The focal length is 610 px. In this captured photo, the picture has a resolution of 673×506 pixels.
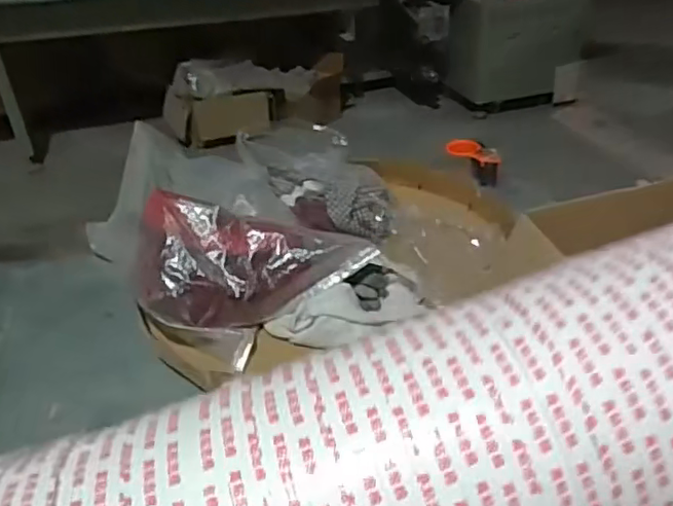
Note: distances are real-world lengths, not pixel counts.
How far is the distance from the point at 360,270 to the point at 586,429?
75.8cm

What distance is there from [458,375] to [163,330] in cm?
79.6

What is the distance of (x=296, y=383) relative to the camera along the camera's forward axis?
331 mm

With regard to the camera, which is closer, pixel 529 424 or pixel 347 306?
pixel 529 424

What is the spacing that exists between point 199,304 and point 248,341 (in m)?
0.097

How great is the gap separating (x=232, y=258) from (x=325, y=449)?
28.71 inches

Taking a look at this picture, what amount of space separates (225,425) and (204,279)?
2.270 ft

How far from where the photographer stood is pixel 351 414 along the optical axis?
0.303 meters

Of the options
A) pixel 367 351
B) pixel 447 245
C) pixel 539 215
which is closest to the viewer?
pixel 367 351

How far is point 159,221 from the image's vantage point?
101.4 centimetres

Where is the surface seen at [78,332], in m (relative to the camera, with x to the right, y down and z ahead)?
(-0.424, 0.131, 1.022)

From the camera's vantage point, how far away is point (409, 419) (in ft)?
0.973

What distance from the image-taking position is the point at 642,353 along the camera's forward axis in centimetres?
29.7

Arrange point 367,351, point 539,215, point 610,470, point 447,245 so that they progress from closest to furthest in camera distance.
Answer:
point 610,470, point 367,351, point 539,215, point 447,245

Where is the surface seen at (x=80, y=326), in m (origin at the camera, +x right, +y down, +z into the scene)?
(-0.424, 0.122, 1.033)

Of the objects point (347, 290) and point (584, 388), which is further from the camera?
point (347, 290)

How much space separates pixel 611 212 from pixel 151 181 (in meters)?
0.772

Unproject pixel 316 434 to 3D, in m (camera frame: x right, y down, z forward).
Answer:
(-0.010, 0.089, 0.300)

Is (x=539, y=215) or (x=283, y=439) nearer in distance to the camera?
(x=283, y=439)

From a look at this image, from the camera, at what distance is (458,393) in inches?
11.82

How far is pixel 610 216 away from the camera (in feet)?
3.019

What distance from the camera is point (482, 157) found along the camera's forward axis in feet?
4.500

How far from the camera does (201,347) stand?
0.999 metres
